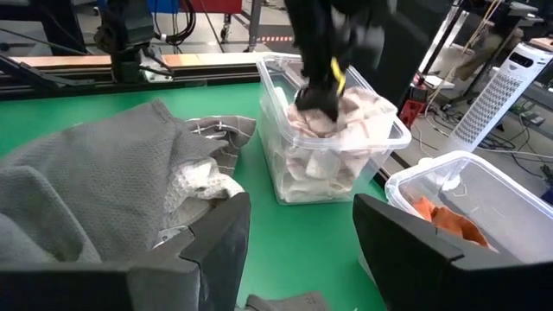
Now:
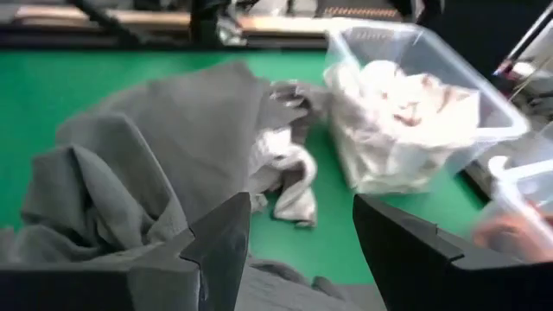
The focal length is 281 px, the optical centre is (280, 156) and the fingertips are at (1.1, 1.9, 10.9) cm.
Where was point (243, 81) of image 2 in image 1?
[161, 121]
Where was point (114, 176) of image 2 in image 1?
[21, 232]
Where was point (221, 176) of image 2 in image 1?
[136, 216]
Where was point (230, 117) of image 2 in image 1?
[145, 158]
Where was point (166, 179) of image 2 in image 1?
[79, 226]
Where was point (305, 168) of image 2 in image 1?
[229, 194]
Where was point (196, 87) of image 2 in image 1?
[113, 131]
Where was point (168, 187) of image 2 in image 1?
[81, 234]
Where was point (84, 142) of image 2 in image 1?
out of view
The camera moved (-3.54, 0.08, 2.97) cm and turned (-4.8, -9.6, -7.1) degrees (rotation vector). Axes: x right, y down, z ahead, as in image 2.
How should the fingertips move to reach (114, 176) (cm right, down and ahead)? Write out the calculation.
In image 1: (21, 232)
Lens distortion: small, but there's too little parallax to triangulate reliably
Estimated depth ≈ 21.5 cm
Right of the camera = (x − centre x) × depth ÷ focal length = (114 − 280) × 21.5 ÷ 281 = -12.7 cm
Down from the camera = (y − centre y) × depth ÷ focal length = (176 − 156) × 21.5 ÷ 281 = 1.5 cm
Offset = (right, down, depth) − fingertips = (-12.7, 1.5, 21.5) − (1.1, 1.9, 10.9) = (-13.8, -0.4, 10.6) cm
Is that point where the fingertips would close? no
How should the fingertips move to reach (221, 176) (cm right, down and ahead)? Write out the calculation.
In image 1: (136, 216)
Lens distortion: small
Corrected for the turn = (136, 216) rotated by (4.8, 9.6, 7.1) degrees = (188, 175)
Parallax in x = 188 − 221 = -33 px
Pixels from centre = 188 − 280 = -92 px
Depth = (focal length × move right − pixels from centre × move ahead) ÷ parallax = (281 × (-3.54) − (-92) × 2.97) ÷ (-33) = (-994.74 − (-273.24)) ÷ (-33) = -721.5 ÷ (-33) = 21.9 cm
Right of the camera = (x − centre x) × depth ÷ focal length = (221 − 280) × 21.9 ÷ 281 = -4.6 cm
Down from the camera = (y − centre y) × depth ÷ focal length = (176 − 156) × 21.9 ÷ 281 = 1.6 cm
Offset = (right, down, depth) − fingertips = (-4.6, 1.6, 21.9) − (1.1, 1.9, 10.9) = (-5.7, -0.3, 11.0) cm
Is that point where the fingertips would close? no
